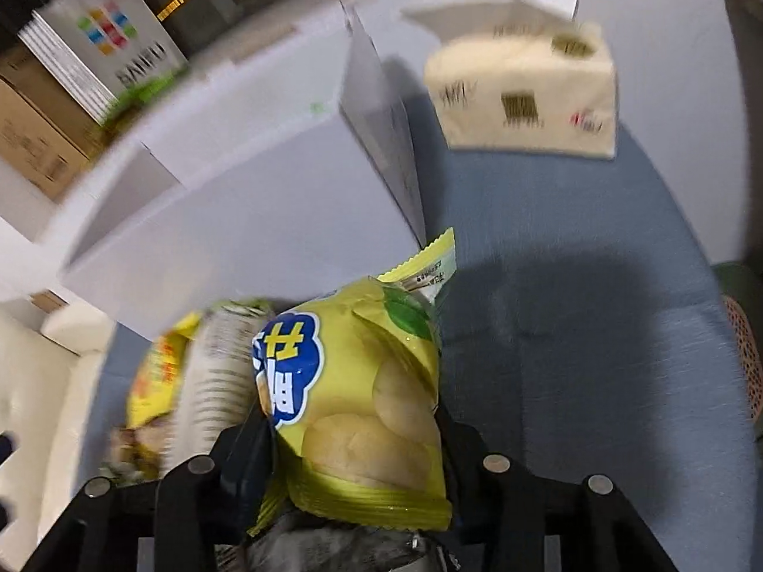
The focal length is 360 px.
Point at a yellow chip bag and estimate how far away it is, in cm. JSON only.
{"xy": [346, 367], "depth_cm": 8.8}
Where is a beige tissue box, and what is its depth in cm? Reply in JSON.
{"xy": [542, 91], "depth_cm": 17.3}
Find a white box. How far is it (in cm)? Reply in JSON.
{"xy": [271, 179], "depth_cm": 16.3}
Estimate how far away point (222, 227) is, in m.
0.192
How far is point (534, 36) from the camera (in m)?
0.159
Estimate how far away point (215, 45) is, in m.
0.599
